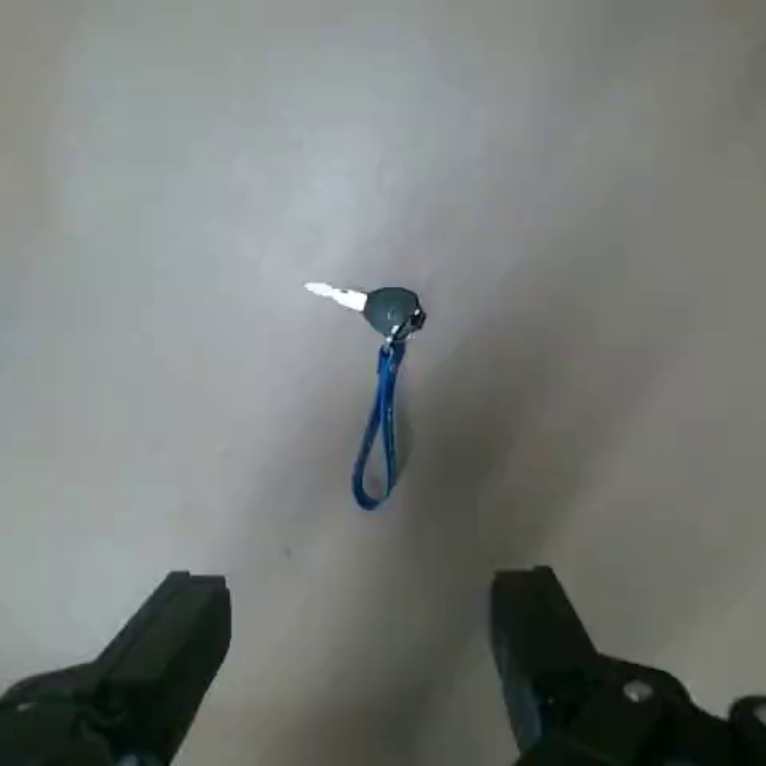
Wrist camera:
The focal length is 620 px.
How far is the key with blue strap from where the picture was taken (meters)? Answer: 0.339 m
